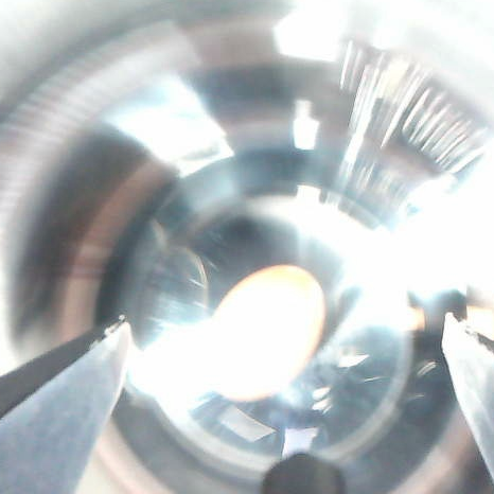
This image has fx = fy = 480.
Give the horizontal offset in the image from the fingertips to the small smooth reddish-brown oval egg at pixel (268, 329). No need to be exact. From here, 15 mm to the left.
